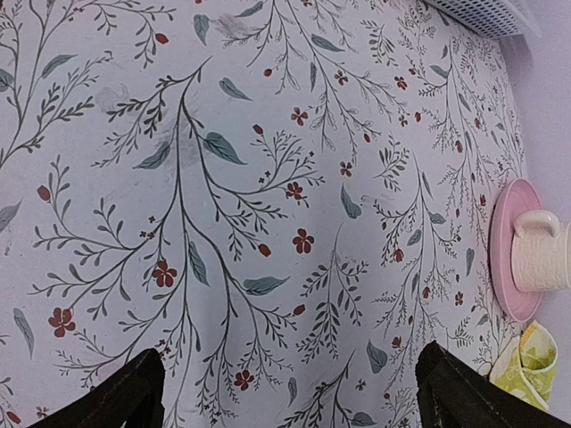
1. Depth reading at the point at (303, 221)?
213 mm
2. How do the point at (430, 136) and the point at (171, 239) compare, which is closer to the camera?
the point at (171, 239)
3. The point at (86, 218) is it farther from camera than the point at (528, 184)?
no
4. Estimate how far the point at (528, 184) lies from the point at (171, 239) in the physical scene.
454 mm
